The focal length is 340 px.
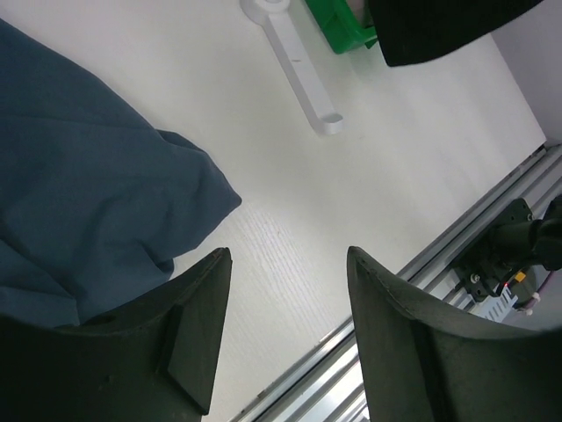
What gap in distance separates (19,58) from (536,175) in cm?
73.4

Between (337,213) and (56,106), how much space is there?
0.301m

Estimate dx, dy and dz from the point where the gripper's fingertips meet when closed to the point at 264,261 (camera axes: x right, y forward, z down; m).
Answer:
(-0.023, 0.220, 0.035)

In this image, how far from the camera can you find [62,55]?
297 millimetres

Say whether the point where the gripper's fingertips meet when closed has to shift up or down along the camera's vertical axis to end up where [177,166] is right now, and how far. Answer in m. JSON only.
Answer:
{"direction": "up", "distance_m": 0.059}

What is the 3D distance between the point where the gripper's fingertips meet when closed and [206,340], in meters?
0.053

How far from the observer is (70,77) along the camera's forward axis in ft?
0.955

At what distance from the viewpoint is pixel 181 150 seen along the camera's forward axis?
311 mm

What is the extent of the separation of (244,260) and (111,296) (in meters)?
0.130

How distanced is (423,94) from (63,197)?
0.489m

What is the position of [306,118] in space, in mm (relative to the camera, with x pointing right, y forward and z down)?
(27, 425, -115)

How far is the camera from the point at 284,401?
0.351m

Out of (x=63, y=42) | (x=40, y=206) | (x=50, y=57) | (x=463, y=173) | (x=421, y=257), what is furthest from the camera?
(x=463, y=173)

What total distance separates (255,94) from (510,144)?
1.515ft

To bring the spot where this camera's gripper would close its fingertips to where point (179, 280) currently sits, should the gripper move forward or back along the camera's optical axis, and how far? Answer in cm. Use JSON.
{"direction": "back", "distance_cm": 4.5}

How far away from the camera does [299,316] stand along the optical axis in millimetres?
374

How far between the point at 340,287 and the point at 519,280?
32.8 cm

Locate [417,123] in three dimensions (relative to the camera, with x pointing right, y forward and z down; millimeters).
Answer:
(194, 501, -129)

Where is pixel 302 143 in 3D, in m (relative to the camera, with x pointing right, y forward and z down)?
(0.021, 0.416, -0.082)

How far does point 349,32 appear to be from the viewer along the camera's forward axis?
41.2 cm

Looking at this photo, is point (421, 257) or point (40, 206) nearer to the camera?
point (40, 206)

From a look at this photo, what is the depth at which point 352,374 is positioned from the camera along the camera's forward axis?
15.21 inches

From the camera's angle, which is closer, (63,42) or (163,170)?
(163,170)

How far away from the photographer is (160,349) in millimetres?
71

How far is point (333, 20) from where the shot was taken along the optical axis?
430 mm

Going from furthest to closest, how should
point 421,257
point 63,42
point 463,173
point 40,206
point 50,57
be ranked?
point 463,173 → point 421,257 → point 63,42 → point 50,57 → point 40,206
